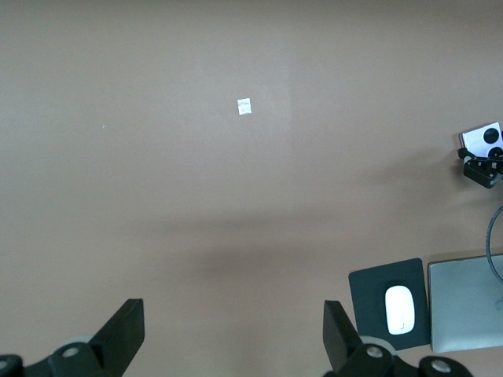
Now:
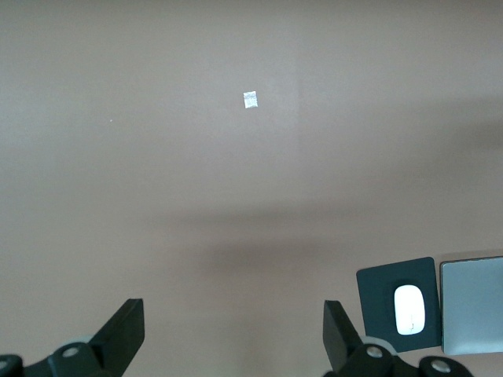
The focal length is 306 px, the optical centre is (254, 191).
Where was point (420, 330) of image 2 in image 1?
[410, 329]
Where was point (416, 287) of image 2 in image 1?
[406, 288]
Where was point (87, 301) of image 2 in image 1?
[78, 309]
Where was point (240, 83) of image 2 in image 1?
[234, 90]
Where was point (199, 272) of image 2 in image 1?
[193, 278]
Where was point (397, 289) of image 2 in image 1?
[387, 290]
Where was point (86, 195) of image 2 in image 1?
[78, 202]
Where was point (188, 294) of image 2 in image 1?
[182, 300]
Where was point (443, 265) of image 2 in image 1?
[431, 266]
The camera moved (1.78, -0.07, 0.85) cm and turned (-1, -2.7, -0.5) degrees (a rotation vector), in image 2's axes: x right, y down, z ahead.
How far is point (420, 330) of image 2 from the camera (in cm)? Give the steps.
Match in image 1: (410, 329)
Lens distortion: small
Corrected for the turn = (410, 329) rotated by (1, 2.7, 0.5) degrees = (426, 327)
Parallax in x = 426 - 420 = 6 px, too small to triangulate
Estimated depth ≈ 63.2 cm
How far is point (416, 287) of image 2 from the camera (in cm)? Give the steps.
Match in image 1: (406, 288)
Lens distortion: small
Corrected for the turn = (406, 288) rotated by (1, 2.7, 0.5) degrees = (423, 286)
Parallax in x = 423 - 416 = 7 px, too small to triangulate
Estimated depth ≈ 62.4 cm
